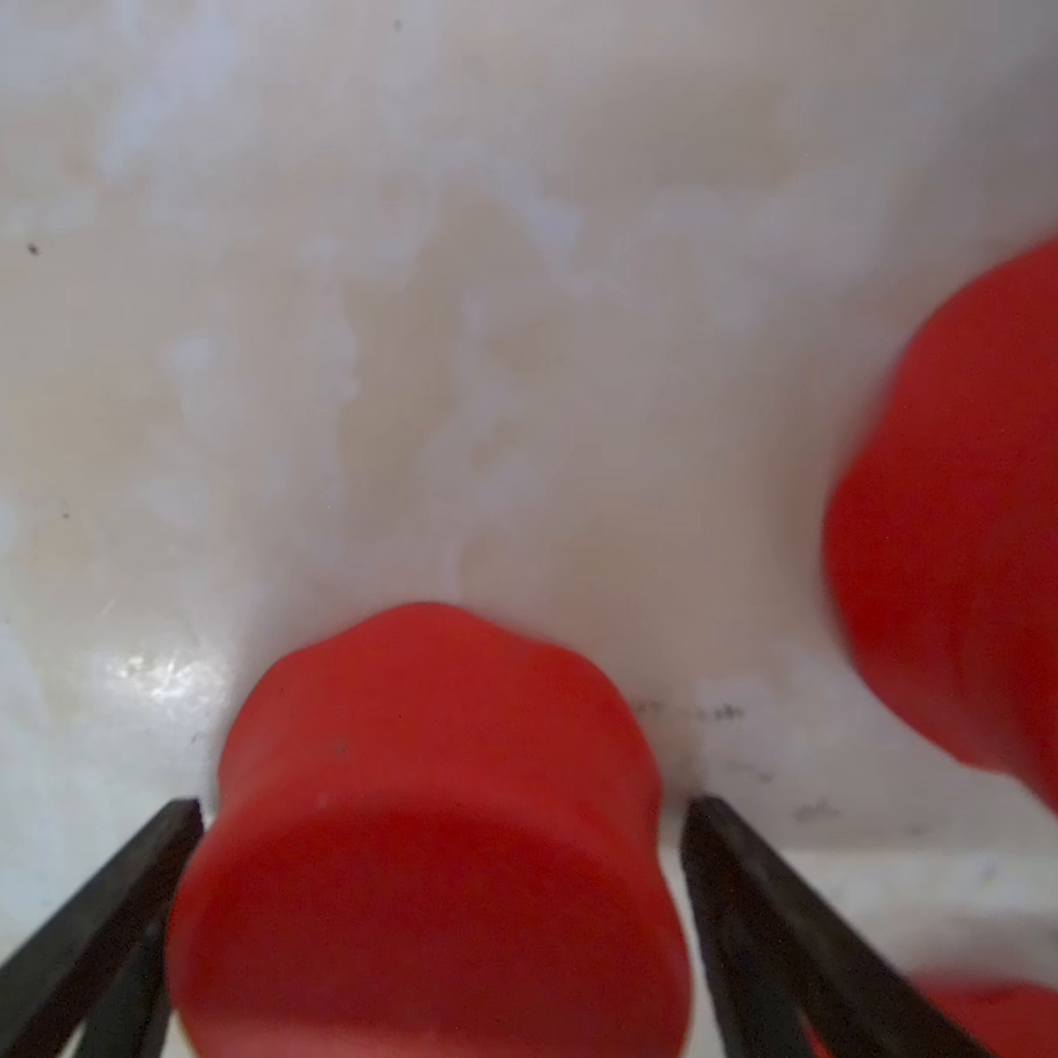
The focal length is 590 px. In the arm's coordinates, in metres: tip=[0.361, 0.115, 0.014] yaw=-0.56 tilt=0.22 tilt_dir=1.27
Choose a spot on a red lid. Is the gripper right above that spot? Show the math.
Red lid: at (420, 897)
Spot straight below the gripper: (445, 844)
Offset right in the image ≈ -0.002 m
Offset up in the image ≈ 0.018 m (as if seen from straight overhead; perspective puts the point's pixel below the landing spot)
Image right, in the arm's axes = (cos(yaw), sin(yaw)) = (cos(-0.56), sin(-0.56)) = (0.847, -0.531)
Image up, in the arm's axes = (-sin(yaw), cos(yaw)) = (0.531, 0.847)
Move = offset right · image right + offset up · image up = -0.002 · (0.847, -0.531) + 0.018 · (0.531, 0.847) = (0.008, 0.016) m
Target = tip + move = (0.361, 0.115) + (0.008, 0.016) = (0.369, 0.131) m
Distance to move = √(0.008² + 0.016²) = 0.018 m
Lined up (within 0.02 m)? 0.018 < 0.02, so yes
